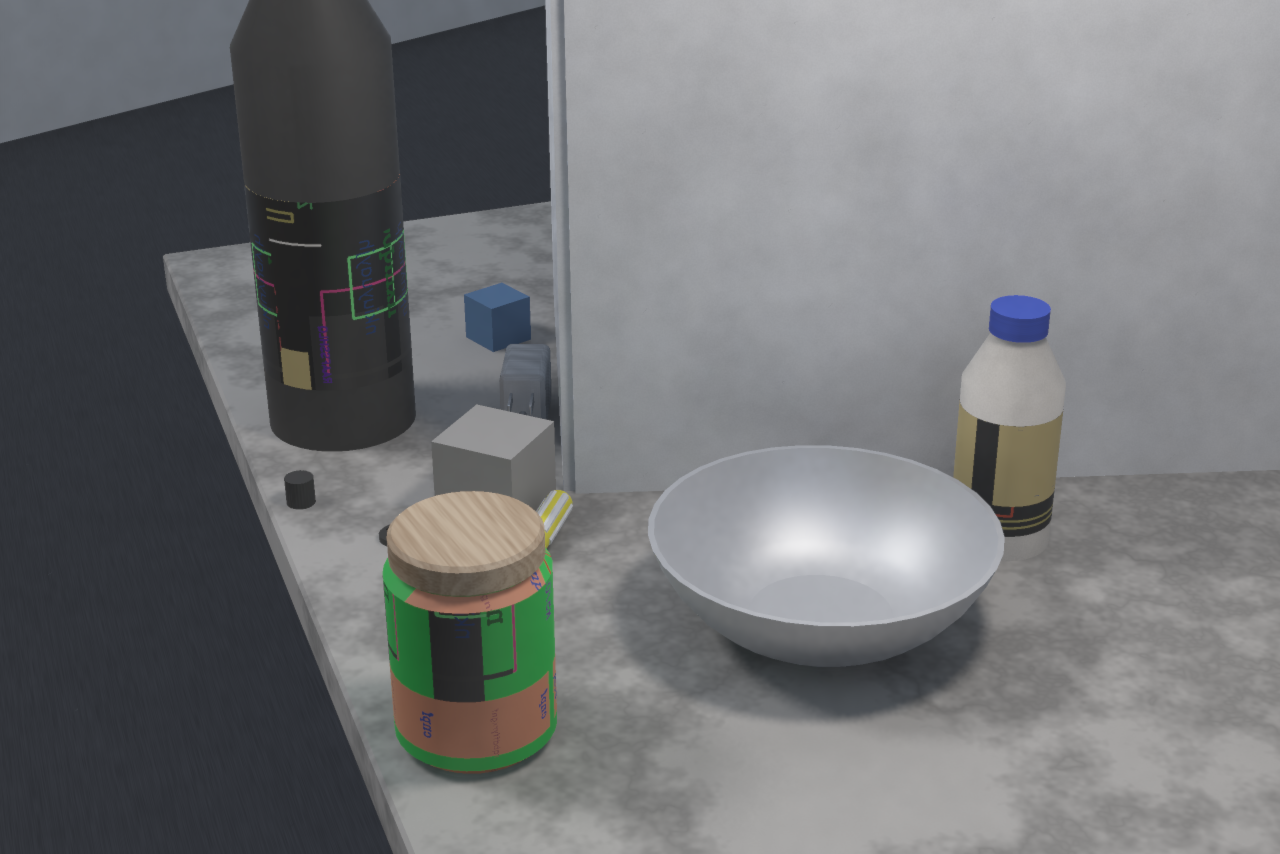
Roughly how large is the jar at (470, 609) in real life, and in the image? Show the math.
Actual span ≈ 12.3 cm
Endpoints: (461, 492), (483, 772)
Span in pixels = √((483 - 461)² + (772 - 492)²) = 281 px
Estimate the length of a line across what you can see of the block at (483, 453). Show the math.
Actual span ≈ 6.9 cm
Endpoints: (431, 446), (554, 464)
Span in pixels = √((554 - 431)² + (464 - 446)²) = 124 px
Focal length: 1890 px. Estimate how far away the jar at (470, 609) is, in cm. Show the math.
Depth = focal length × actual span / span in pixels = 1890 × 12.3 / 281 = 82.7 cm
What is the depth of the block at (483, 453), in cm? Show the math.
Depth = focal length × actual span / span in pixels = 1890 × 6.9 / 124 = 105.2 cm
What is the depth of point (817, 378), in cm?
104.0
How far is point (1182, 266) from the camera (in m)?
1.02
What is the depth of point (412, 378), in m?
1.14
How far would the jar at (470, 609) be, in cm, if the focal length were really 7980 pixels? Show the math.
Depth = focal length × actual span / span in pixels = 7980 × 12.3 / 281 = 349.3 cm
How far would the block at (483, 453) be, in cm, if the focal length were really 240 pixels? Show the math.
Depth = focal length × actual span / span in pixels = 240 × 6.9 / 124 = 13.4 cm
